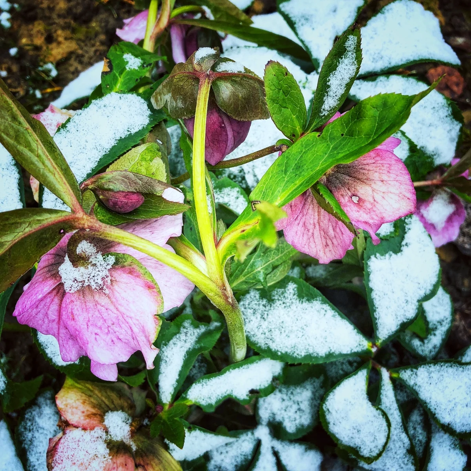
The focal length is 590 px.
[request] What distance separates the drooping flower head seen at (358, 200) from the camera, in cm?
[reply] 24.0 centimetres
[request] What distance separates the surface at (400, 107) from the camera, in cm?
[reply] 20.3 centimetres
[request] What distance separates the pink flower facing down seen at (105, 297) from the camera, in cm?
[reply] 22.9 centimetres
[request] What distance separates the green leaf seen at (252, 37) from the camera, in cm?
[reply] 33.4 centimetres
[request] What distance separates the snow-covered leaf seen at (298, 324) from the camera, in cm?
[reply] 32.5 centimetres
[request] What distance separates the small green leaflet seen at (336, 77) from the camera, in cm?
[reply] 22.8 centimetres
